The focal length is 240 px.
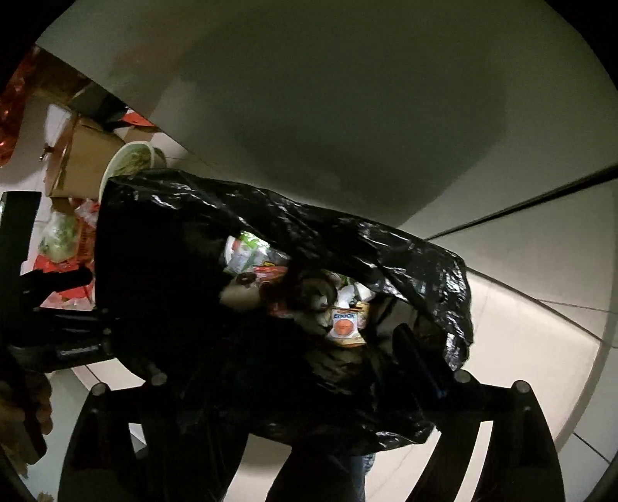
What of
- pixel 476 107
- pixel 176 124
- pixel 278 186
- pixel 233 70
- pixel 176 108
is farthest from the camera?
pixel 278 186

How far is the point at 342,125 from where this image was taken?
0.144 m

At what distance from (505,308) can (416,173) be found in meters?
0.546

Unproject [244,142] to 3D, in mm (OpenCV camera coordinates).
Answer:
(-75, -140, 230)

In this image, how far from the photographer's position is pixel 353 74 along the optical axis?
8.8 centimetres

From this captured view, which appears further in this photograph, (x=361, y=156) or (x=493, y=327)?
(x=493, y=327)

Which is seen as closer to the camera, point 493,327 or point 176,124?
point 176,124

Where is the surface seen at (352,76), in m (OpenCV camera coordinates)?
(0.021, -0.097, 0.090)

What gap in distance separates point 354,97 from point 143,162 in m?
0.760

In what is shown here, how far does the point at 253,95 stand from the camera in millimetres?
131

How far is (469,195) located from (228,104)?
213mm

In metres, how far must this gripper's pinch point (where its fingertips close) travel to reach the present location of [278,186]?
0.325

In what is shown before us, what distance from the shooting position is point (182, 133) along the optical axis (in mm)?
230

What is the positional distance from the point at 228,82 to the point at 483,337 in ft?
2.243

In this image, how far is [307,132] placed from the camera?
17.1 centimetres

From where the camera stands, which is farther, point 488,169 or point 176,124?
point 176,124

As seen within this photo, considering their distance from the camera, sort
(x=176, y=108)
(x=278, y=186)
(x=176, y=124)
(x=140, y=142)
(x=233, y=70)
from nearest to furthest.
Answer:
1. (x=233, y=70)
2. (x=176, y=108)
3. (x=176, y=124)
4. (x=278, y=186)
5. (x=140, y=142)

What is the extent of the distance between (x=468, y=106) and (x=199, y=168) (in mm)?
680

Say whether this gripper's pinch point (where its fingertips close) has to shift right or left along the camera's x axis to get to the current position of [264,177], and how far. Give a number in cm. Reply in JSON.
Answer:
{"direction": "left", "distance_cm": 7.8}

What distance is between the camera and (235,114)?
0.542 ft

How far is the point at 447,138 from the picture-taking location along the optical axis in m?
0.109

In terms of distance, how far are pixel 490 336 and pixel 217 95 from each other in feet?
2.318

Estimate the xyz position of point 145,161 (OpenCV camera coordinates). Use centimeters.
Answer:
(-52.3, -33.7, 55.7)

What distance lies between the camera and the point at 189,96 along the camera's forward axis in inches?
5.51

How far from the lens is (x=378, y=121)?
4.85 inches

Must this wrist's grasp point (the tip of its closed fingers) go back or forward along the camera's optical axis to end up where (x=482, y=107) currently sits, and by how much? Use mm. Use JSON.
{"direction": "back", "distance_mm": 60}

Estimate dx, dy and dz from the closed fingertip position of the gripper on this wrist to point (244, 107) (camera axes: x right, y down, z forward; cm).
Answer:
(-5.4, -16.4, 2.2)
